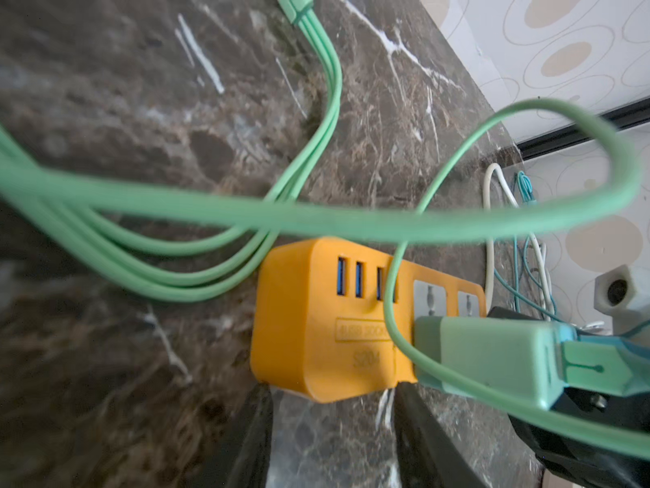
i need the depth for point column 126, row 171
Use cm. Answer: 8.1cm
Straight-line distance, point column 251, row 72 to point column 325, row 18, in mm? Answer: 75mm
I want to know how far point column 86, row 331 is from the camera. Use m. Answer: 0.070m
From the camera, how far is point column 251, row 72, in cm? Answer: 11.6cm
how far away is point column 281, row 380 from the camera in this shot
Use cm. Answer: 8.5cm
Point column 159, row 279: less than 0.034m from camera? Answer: No
